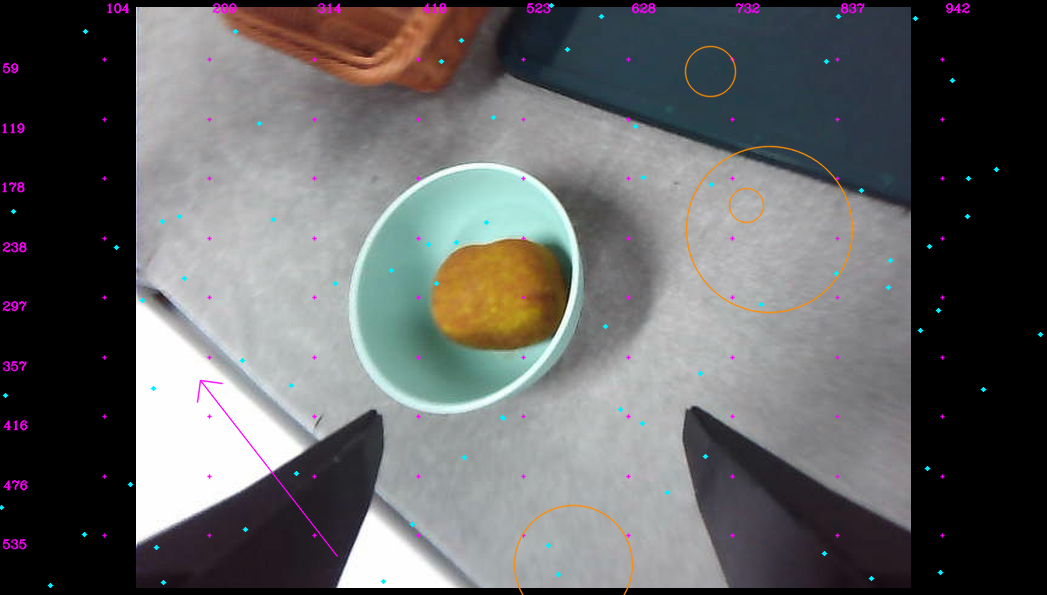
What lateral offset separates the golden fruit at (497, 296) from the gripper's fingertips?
left 17 mm
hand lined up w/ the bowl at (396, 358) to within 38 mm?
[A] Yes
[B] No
B
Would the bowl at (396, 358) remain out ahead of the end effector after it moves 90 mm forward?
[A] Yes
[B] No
A
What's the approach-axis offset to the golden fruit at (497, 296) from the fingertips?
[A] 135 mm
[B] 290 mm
A
